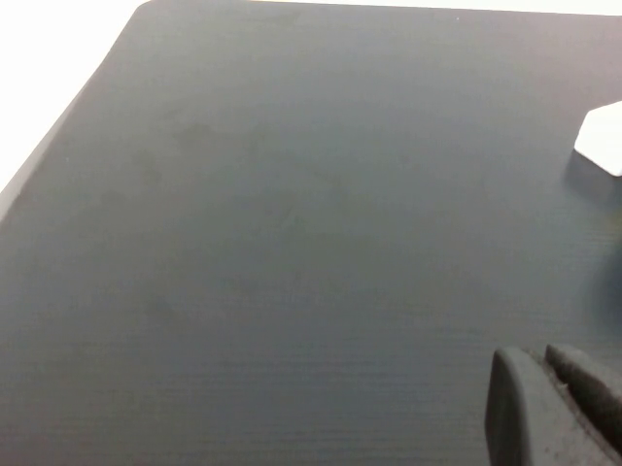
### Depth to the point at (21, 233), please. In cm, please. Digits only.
28.3

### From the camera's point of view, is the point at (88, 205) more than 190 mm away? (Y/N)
Y

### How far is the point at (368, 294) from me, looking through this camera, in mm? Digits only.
258

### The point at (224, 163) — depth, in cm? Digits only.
33.8

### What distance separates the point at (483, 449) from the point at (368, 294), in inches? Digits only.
3.2

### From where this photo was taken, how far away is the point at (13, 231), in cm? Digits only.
28.4

